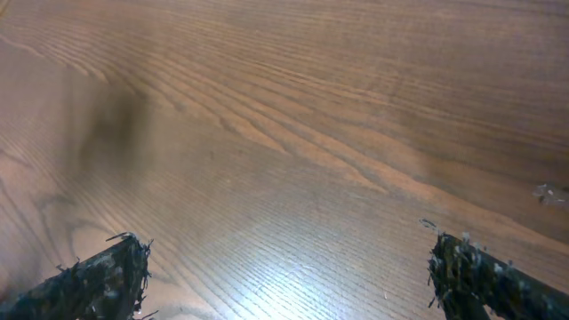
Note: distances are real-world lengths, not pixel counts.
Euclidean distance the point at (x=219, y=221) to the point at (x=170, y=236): 0.069 m
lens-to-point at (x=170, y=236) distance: 0.338 m
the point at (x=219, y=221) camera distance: 0.317 m
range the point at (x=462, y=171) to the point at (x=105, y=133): 0.458 m
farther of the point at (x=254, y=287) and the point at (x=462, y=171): The point at (x=254, y=287)
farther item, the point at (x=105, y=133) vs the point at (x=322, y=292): The point at (x=105, y=133)
